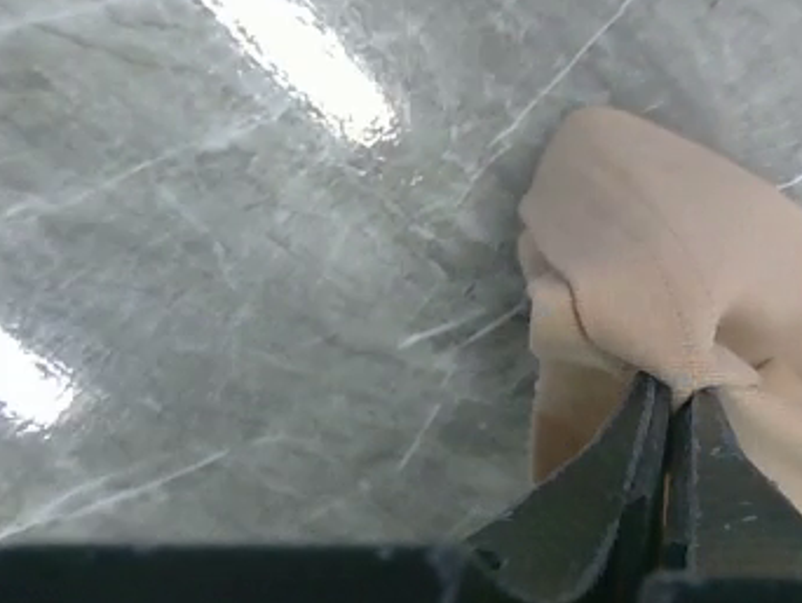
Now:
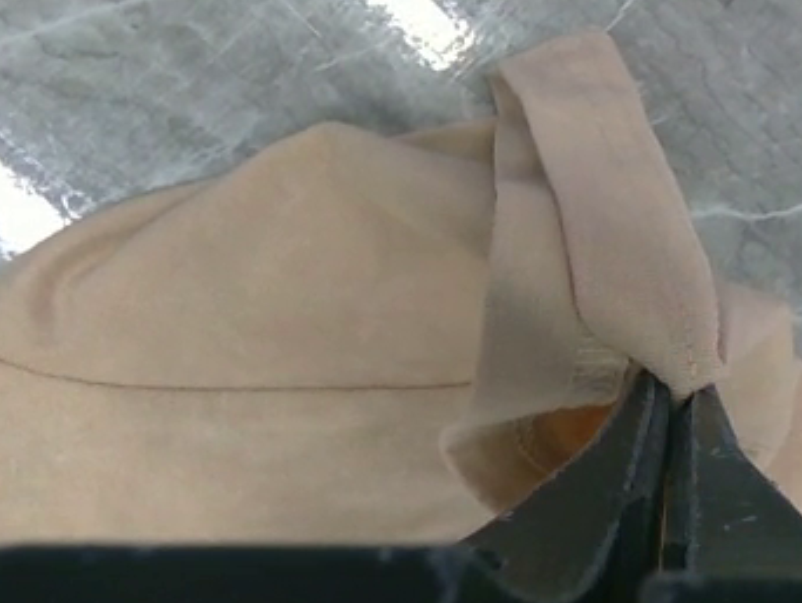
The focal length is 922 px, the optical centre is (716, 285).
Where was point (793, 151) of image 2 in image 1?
[769, 138]
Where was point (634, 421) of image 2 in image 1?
on the gripper
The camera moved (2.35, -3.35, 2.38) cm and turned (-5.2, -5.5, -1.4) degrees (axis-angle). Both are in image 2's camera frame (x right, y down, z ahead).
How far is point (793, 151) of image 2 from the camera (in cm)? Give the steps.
Match in image 1: (769, 138)
Lens distortion: small
Without the rotation = (769, 138) rotated by (5.2, 5.5, 1.4) degrees = (865, 51)
Shift in y = 51 - 151 = -100 px
Pixels from centre = 51 - 285 = -234 px
Depth = (focal length · move down - pixels from centre · move ahead) / shift = (922 · (-3.35) - (-234) · 2.38) / (-100) = (-3088.7 - (-556.92)) / (-100) = -2531.78 / (-100) = 25.3 cm
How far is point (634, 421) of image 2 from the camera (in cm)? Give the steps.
Match in image 1: it moves with the camera, so can't triangulate
Estimated depth ≈ 12.0 cm
